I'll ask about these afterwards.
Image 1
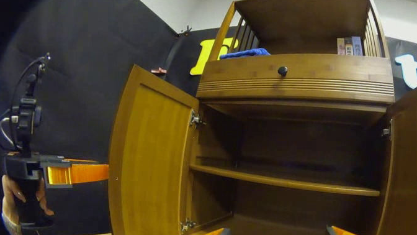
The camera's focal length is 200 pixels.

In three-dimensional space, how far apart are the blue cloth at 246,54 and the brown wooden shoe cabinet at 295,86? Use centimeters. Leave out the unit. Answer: 25.4
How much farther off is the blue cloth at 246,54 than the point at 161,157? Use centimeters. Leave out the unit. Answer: 15.3
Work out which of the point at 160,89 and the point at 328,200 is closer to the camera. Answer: point at 160,89
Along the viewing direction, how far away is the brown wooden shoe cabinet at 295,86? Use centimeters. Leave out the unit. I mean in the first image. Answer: 46.2
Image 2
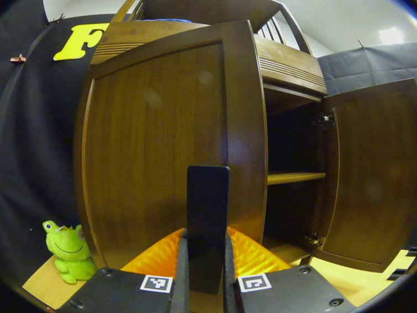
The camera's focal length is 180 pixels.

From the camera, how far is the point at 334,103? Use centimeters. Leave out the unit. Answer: 33.9
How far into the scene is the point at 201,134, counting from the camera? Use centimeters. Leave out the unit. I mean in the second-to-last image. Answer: 64.1
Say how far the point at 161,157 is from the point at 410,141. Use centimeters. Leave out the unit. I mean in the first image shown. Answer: 53.9
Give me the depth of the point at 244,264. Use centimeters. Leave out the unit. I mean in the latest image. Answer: 8.2
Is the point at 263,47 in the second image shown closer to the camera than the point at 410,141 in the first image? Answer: No
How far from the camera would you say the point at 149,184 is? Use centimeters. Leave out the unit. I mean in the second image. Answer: 17.9
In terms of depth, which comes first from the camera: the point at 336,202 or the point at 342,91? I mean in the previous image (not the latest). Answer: point at 342,91
